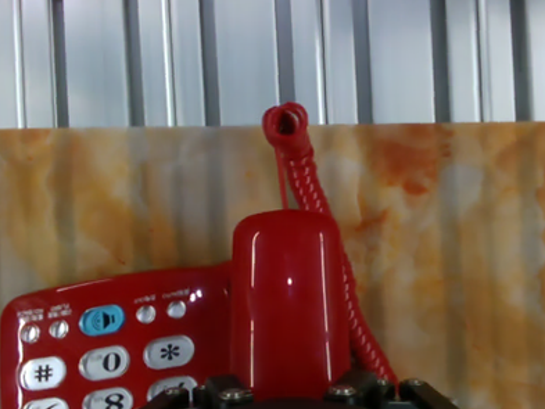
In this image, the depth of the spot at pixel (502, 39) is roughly thirty-two centimetres.
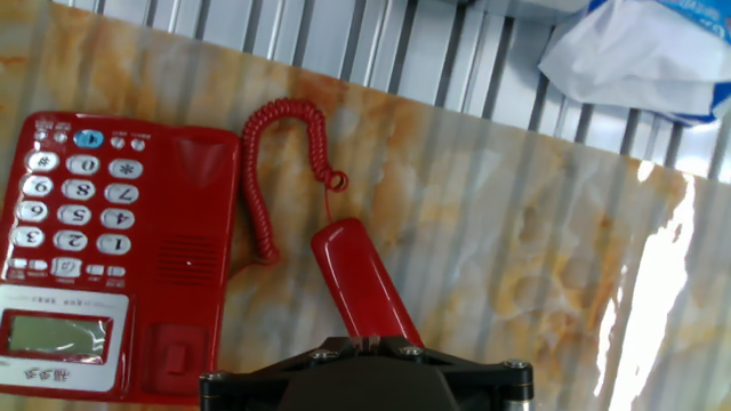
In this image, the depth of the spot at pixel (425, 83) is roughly forty-two centimetres.
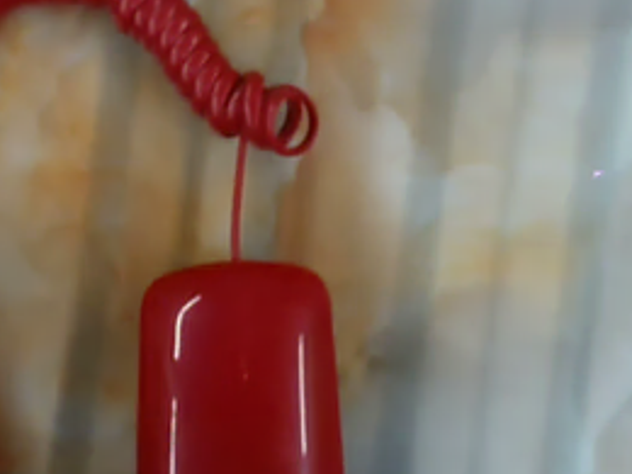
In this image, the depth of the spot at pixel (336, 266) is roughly twenty-eight centimetres.
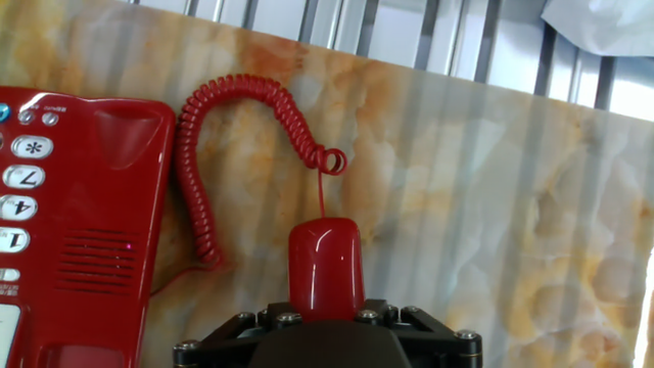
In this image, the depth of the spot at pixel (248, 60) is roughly thirty-one centimetres.
